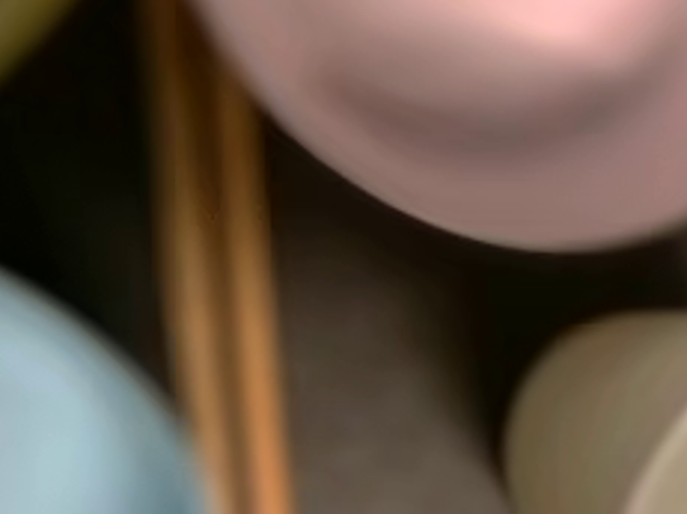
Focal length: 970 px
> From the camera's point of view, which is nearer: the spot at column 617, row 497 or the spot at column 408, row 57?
the spot at column 617, row 497
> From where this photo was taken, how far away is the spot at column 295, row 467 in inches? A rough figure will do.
8 inches
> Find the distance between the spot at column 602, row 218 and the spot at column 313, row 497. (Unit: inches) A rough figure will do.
3 inches
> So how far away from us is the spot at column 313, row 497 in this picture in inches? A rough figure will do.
8 inches
